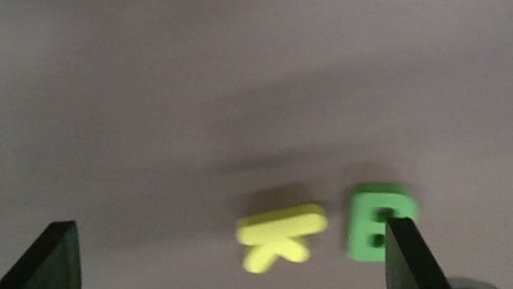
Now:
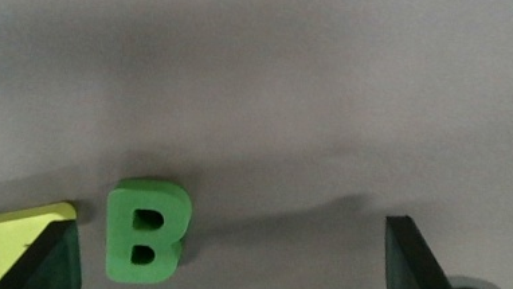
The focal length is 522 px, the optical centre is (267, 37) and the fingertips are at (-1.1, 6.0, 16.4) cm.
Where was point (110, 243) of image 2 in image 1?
[355, 233]
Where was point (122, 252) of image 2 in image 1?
[363, 238]
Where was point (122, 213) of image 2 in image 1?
[366, 209]
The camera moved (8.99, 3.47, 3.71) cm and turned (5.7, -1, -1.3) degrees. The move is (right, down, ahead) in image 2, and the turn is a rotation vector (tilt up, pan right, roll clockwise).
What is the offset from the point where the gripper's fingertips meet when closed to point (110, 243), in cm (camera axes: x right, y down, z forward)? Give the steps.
In image 1: (355, 233)
Lens distortion: small
Corrected for the turn = (355, 233) rotated by (-5.7, 1, 1.3) degrees = (363, 298)
Shift in x = 363 - 110 = 253 px
Pixels from centre = 363 - 267 = 96 px
Depth = (focal length * move right - pixels from centre * move ahead) / shift = (522 * 8.99 - 96 * 3.71) / 253 = (4692.78 - 356.16) / 253 = 4336.62 / 253 = 17.1 cm
Right of the camera = (x - centre x) * depth / focal length = (110 - 267) * 17.1 / 522 = -5.1 cm
Down from the camera = (y - centre y) * depth / focal length = (243 - 37) * 17.1 / 522 = 6.7 cm
From the fingertips = (right, down, depth) - fingertips = (-5.1, 6.7, 17.1) - (-1.1, 6.0, 16.4) = (-4.0, 0.7, 0.7) cm
Between the fingers? maybe
